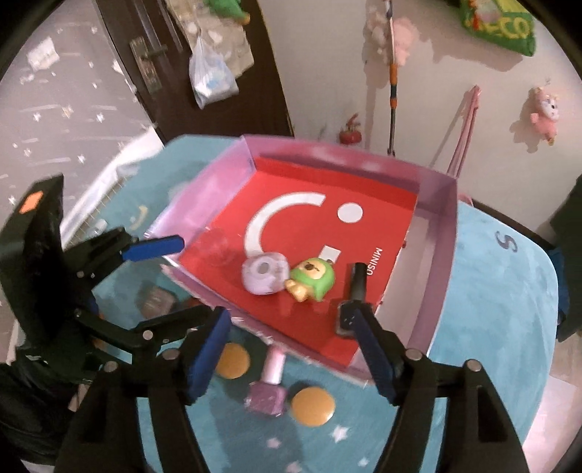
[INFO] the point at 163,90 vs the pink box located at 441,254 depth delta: 17 inches
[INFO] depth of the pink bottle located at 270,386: 6 inches
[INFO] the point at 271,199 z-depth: 13 inches
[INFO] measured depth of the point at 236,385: 7 inches
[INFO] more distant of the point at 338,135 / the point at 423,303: the point at 338,135
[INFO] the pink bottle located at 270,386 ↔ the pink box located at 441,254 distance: 8 inches
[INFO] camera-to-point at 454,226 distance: 7 inches
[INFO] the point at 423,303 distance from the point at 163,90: 39 inches
